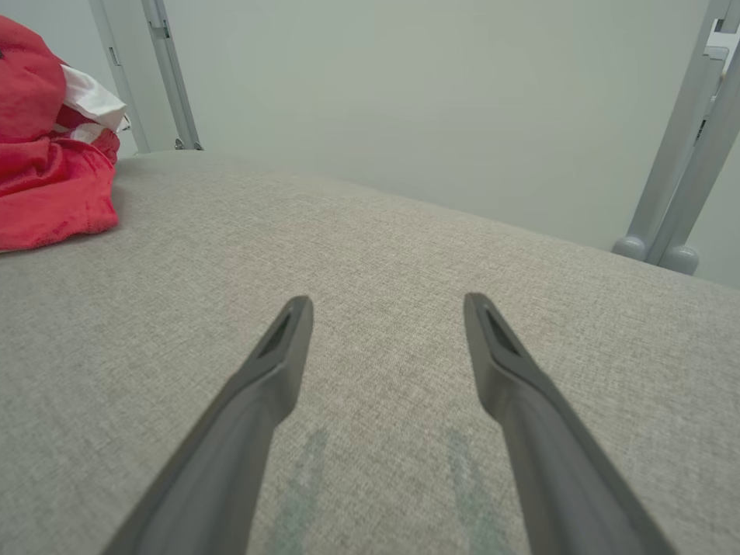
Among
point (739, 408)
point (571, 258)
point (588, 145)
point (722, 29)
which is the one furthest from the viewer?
point (588, 145)

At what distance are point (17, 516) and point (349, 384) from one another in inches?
4.47

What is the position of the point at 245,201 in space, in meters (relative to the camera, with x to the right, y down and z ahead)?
(-0.103, -0.063, 0.317)

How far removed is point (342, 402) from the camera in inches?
5.75

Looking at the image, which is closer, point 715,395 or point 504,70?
point 715,395

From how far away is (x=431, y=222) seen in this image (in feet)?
0.92

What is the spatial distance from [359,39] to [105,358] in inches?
23.08

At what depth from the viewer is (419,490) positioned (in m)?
0.12

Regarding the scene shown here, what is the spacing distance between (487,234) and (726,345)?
0.465ft

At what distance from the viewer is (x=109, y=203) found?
27.5cm

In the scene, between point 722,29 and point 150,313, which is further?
point 722,29

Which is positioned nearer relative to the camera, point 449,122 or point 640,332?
point 640,332

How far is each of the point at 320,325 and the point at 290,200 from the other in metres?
0.16

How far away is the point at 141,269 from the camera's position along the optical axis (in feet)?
0.76

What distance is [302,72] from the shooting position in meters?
0.66

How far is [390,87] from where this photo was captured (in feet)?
1.96

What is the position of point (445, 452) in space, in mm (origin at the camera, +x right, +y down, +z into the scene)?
(25, 59, 128)

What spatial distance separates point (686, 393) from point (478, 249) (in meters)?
0.13

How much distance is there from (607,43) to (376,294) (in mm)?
452

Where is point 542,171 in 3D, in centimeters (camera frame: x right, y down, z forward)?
(24.6, -15.1, 54.2)

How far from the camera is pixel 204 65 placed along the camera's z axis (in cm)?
77.0

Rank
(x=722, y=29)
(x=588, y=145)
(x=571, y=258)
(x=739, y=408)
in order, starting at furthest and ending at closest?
(x=588, y=145) > (x=722, y=29) > (x=571, y=258) > (x=739, y=408)

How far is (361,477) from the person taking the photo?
12.2 centimetres
